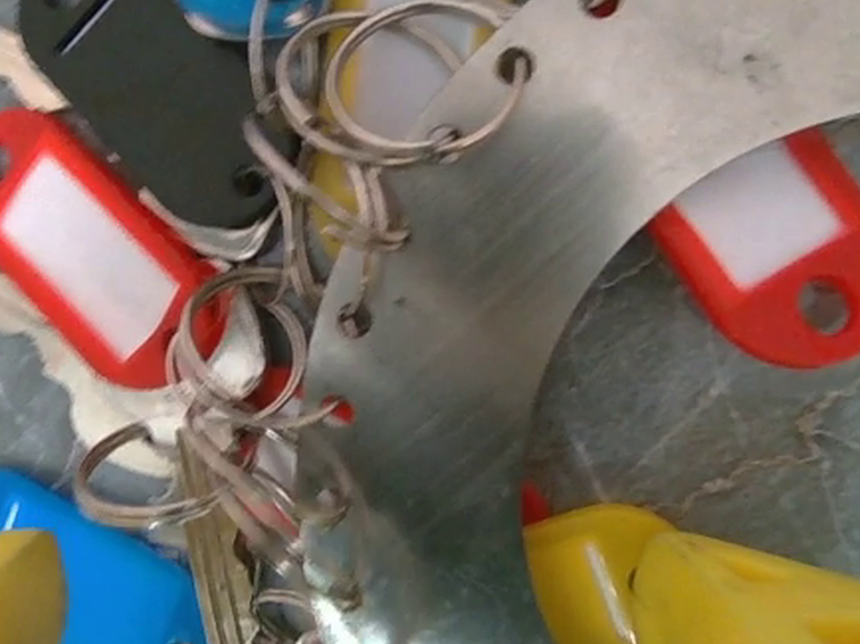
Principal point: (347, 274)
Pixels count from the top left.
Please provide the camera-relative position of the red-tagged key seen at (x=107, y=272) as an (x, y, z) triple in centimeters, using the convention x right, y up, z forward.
-3.3, 0.0, 10.7
